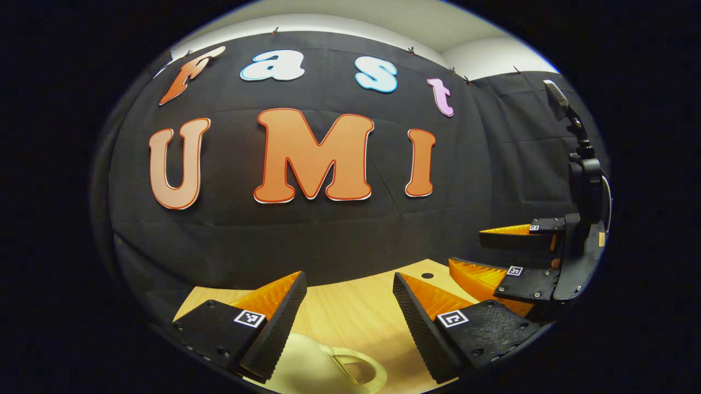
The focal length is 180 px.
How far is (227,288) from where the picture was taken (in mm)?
470

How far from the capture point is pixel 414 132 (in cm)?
60.9

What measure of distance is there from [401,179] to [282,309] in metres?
0.614

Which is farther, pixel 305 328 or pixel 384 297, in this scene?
pixel 384 297

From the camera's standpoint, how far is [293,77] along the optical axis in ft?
1.401

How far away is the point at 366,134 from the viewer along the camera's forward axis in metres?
0.540

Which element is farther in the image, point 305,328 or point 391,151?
point 391,151

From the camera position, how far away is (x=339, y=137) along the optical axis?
51.1cm

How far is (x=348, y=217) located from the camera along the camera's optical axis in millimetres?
575

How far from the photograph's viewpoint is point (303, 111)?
0.465 m

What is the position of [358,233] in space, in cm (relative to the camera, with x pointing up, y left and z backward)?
(-13.2, -3.2, -60.0)

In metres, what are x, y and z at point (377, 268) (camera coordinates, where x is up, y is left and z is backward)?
(-0.319, -0.114, -0.664)

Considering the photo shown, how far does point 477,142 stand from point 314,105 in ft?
3.032

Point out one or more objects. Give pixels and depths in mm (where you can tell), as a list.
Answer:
- black cloth wall (328,230): 560 mm
- pale ceiling strip (383,22)

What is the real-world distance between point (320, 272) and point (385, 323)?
310mm

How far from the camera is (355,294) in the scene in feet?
1.817

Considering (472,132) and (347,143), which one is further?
(472,132)

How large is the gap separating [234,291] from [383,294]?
56.6cm
